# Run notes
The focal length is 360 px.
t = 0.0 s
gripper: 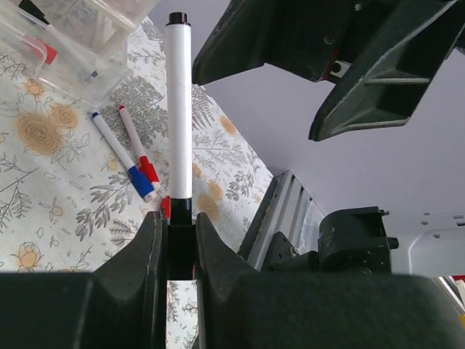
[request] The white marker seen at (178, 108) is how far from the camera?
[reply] It's roughly 5.4 inches from the lens.
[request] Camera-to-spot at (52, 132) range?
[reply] Roughly 12.5 inches from the viewpoint.
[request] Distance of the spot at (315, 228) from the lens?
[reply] That's 27.0 inches.
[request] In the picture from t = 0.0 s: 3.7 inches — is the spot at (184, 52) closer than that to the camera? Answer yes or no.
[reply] No.
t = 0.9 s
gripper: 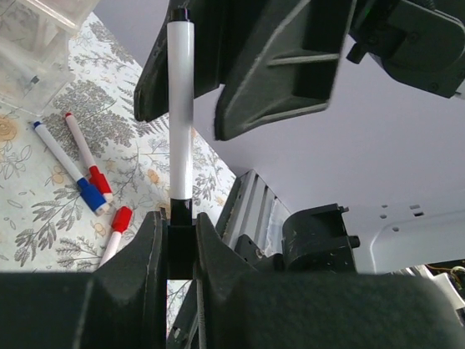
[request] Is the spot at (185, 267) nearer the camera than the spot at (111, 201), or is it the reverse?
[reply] The spot at (185, 267) is in front.
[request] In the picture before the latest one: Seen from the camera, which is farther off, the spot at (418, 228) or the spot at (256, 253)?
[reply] The more distant is the spot at (256, 253).
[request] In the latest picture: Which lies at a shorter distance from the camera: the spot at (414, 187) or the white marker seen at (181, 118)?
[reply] The white marker seen at (181, 118), by the look of it.
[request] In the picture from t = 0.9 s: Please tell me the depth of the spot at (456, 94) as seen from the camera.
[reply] It's roughly 10.6 inches from the lens.
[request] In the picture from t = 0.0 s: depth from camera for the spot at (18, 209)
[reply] Its depth is about 10.0 inches.
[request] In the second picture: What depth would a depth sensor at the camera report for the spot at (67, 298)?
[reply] Depth: 1.3 inches.
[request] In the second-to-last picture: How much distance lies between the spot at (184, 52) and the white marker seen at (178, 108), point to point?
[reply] About 0.8 inches, straight-line.
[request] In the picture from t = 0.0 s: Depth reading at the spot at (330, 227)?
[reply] Looks like 16.3 inches.
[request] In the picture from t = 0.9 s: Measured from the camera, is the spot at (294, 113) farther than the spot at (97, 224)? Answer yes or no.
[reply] No.
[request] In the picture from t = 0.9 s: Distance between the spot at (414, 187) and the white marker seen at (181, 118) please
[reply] About 26.2 inches apart.
